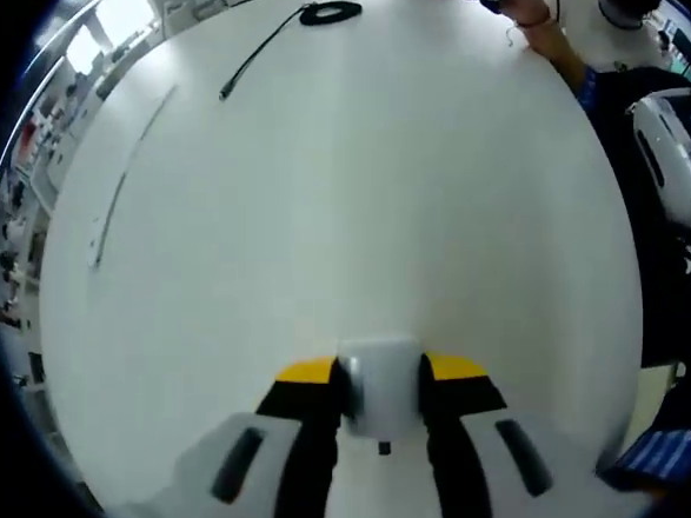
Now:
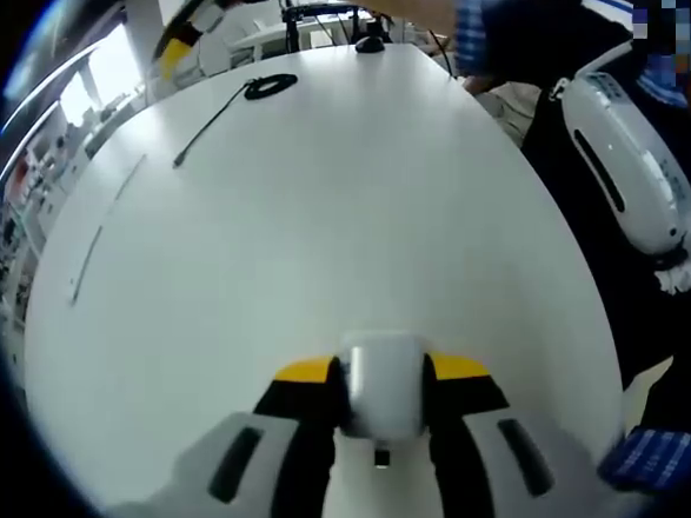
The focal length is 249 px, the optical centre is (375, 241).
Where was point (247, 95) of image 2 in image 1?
[303, 21]
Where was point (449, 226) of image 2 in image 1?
[554, 212]
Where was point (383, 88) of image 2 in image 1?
[467, 37]
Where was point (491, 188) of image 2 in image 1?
[582, 178]
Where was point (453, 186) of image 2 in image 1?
[555, 169]
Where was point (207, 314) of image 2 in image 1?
[305, 288]
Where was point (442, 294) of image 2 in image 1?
[547, 279]
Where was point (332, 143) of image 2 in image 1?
[432, 90]
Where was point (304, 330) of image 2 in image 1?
[431, 308]
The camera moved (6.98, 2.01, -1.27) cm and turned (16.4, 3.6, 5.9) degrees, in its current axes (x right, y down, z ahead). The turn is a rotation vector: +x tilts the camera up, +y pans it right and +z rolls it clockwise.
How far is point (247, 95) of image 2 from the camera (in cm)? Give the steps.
Match in image 1: (303, 21)
Lens distortion: too large to triangulate
Estimated depth: about 33.6 cm
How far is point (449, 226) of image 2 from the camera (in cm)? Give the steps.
Match in image 1: (554, 212)
Lens distortion: too large to triangulate
Estimated depth: about 17.1 cm
